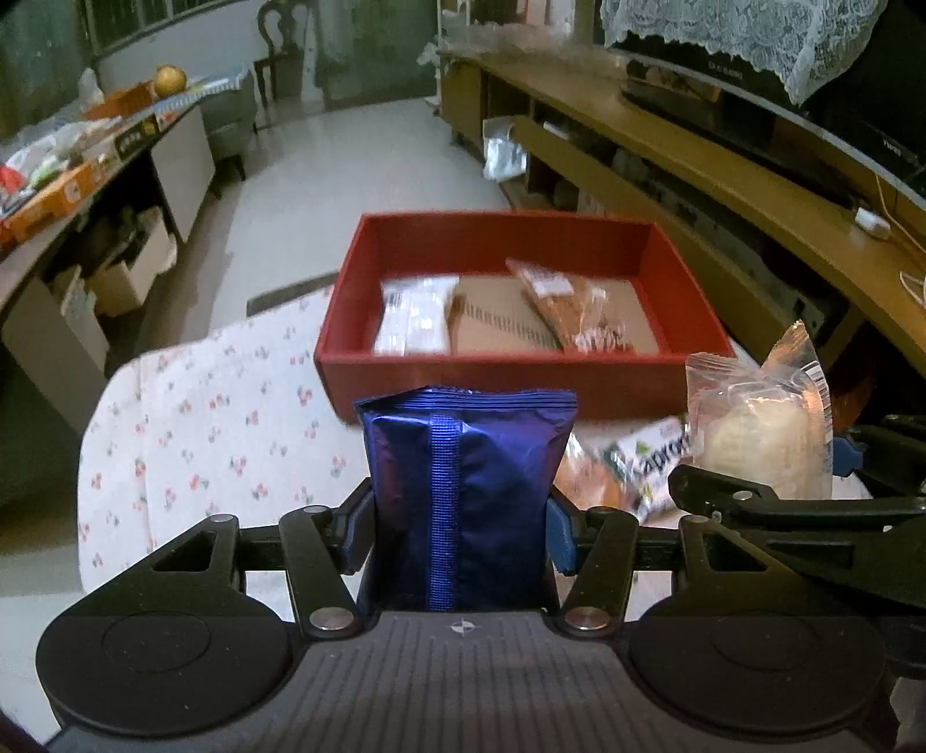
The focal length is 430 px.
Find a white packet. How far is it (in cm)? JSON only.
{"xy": [416, 304], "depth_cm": 34.8}
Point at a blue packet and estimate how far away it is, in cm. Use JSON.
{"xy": [464, 466], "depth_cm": 13.5}
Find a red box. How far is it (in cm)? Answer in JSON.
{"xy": [615, 385], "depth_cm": 27.3}
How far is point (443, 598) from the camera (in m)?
0.13
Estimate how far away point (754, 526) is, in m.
0.10
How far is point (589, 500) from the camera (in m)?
0.23
